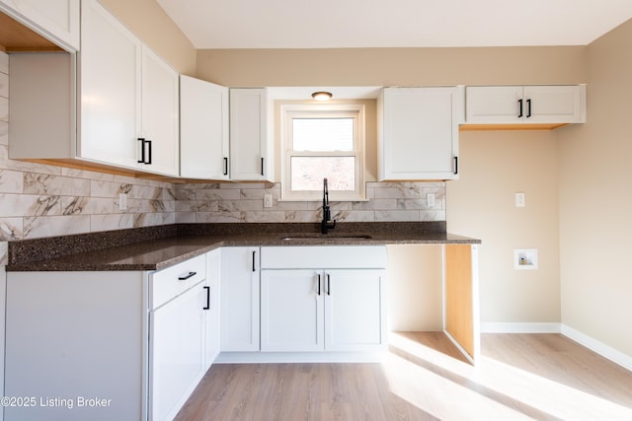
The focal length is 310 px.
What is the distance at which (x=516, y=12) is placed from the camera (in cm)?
206

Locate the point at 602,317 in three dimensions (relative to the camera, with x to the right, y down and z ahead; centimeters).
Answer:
(213, 80, 233)

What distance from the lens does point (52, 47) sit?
4.15ft

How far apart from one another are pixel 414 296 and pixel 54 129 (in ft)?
8.72

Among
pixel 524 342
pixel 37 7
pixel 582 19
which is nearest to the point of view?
pixel 37 7

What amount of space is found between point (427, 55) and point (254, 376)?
105 inches

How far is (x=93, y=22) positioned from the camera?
53.6 inches

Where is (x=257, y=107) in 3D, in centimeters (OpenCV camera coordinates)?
(-46, -81, 247)

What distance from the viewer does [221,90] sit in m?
2.41

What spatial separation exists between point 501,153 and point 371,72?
134 centimetres

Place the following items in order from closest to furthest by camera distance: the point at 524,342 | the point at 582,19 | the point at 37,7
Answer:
the point at 37,7 < the point at 582,19 < the point at 524,342

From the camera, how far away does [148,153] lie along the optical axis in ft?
5.74

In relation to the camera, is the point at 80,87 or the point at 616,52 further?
the point at 616,52

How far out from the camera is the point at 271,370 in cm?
214

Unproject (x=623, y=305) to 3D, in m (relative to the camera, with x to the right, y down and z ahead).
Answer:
(2.12, 0.65, 2.16)

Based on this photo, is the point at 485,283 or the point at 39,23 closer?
the point at 39,23

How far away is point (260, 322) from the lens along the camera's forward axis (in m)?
2.18

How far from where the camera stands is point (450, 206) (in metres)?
2.77

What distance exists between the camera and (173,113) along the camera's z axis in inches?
81.0

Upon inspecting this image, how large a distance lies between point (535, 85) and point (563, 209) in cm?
108

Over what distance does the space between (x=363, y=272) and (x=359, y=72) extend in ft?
5.10

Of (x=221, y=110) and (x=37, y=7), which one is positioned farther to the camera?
(x=221, y=110)

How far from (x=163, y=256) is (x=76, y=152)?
0.56 m
